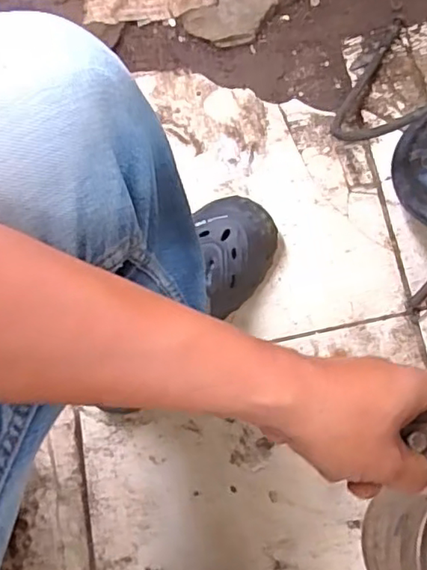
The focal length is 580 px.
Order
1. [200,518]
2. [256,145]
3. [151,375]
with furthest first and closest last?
1. [256,145]
2. [200,518]
3. [151,375]

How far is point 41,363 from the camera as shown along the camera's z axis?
0.837 ft

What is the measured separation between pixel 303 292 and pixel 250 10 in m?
0.402

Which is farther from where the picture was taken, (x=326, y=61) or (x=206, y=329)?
(x=326, y=61)

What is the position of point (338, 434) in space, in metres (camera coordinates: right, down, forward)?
(0.064, 0.075, 0.297)

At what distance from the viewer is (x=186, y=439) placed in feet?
2.246

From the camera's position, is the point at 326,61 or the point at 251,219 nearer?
the point at 251,219

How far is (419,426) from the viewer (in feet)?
1.130

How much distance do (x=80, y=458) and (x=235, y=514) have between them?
183mm

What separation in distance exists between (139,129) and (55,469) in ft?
1.598

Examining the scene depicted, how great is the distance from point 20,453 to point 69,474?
37.0cm

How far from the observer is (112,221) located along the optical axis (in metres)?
0.318

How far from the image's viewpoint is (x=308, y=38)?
782mm

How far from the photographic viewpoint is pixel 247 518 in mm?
657

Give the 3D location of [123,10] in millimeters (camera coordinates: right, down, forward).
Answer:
(-124, -384, 803)

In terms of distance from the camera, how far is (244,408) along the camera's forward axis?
11.37 inches

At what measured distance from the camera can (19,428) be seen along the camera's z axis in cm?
33.7

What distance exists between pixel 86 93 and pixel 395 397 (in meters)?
0.220

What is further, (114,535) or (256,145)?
(256,145)

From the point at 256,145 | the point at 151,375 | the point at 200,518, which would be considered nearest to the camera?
the point at 151,375

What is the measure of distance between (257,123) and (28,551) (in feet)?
1.831

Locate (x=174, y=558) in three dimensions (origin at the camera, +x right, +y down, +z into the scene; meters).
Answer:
(-0.036, 0.286, 0.656)

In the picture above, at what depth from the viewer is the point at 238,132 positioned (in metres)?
0.756
